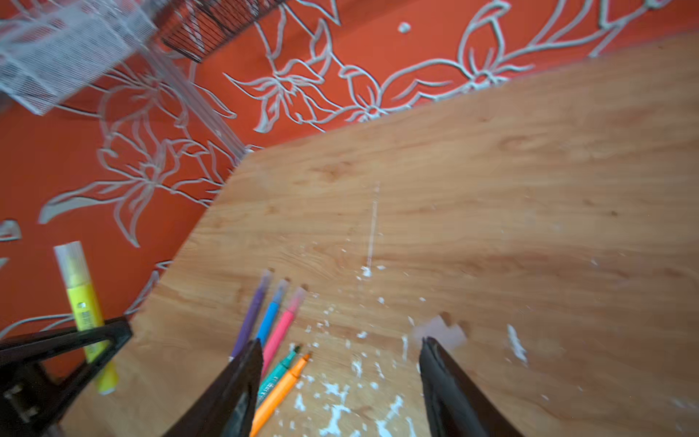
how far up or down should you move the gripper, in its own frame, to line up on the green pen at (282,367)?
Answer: Down 21.3 centimeters.
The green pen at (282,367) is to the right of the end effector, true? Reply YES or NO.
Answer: NO.
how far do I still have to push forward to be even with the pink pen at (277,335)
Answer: 16.9 centimeters.
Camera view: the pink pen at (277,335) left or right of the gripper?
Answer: Left.
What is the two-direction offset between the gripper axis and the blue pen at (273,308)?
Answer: Left 10.0 centimeters, then down 20.1 centimeters.
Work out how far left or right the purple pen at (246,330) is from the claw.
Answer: Left 14.0 centimeters.
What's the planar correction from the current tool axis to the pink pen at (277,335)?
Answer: Left 8.5 centimeters, then down 20.8 centimeters.
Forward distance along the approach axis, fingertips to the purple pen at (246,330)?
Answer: 19.5 centimeters.
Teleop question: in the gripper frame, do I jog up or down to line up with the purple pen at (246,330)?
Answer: Down.
